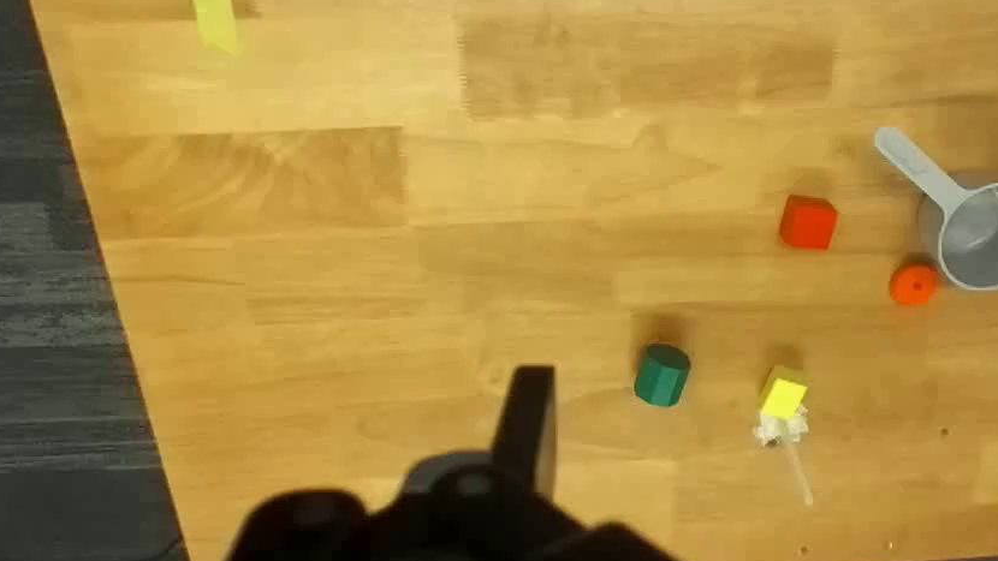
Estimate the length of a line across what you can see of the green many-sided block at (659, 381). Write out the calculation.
Physical span: about 4.8 cm
Edge pixels: (653, 404), (670, 346)
Span in the image = sqrt((670 - 653)^2 + (404 - 346)^2) = 60 px
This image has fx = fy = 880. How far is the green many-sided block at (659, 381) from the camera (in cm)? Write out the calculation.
Depth = focal length * physical span / span in the image = 880 * 4.8 / 60 = 70.4 cm
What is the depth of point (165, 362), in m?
0.694
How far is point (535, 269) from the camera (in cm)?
69.3
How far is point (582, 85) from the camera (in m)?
0.637
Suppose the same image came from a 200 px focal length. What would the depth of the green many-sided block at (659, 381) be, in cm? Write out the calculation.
Depth = focal length * physical span / span in the image = 200 * 4.8 / 60 = 16.0 cm
